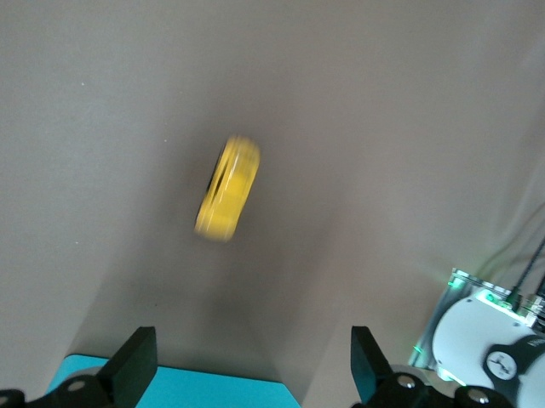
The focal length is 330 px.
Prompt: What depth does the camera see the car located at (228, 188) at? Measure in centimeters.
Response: Looks like 37.0 centimeters.

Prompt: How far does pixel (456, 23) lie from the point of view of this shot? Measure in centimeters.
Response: Somewhere near 47.9 centimeters.

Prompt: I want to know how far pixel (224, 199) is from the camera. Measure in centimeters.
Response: It's about 37.2 centimeters away.

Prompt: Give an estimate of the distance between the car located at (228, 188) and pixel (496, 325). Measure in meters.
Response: Roughly 0.491 meters.

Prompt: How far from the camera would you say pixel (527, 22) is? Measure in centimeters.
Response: Pixel (527, 22) sits about 52.8 centimeters away.

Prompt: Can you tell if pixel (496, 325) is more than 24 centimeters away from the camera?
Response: Yes

